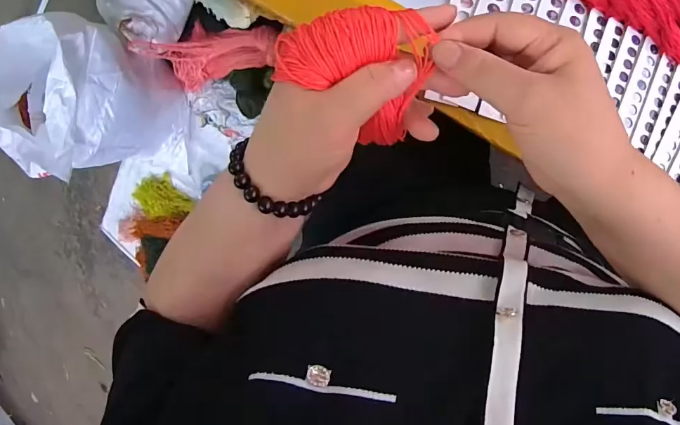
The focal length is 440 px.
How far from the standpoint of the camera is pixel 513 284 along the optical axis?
9.79 inches

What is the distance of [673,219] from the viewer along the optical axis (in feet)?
0.636

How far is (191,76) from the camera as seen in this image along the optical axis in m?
0.970

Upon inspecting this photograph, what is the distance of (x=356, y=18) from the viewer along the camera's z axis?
0.717 ft

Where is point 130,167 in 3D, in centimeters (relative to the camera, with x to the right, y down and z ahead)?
(-65.0, -11.2, 122.3)

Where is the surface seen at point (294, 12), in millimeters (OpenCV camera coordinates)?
(-52, -188, 389)

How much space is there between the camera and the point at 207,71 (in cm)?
97.0

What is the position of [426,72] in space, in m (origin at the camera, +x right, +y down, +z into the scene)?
(0.047, -0.078, 0.231)

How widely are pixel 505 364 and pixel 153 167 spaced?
1171mm

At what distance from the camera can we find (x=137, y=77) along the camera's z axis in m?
0.849

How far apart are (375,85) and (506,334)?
5.98 inches

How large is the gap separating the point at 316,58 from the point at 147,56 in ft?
2.618

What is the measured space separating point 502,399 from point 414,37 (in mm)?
199

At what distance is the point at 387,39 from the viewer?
0.222 metres

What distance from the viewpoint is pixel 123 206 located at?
1.227 meters

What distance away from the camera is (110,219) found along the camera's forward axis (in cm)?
125.3
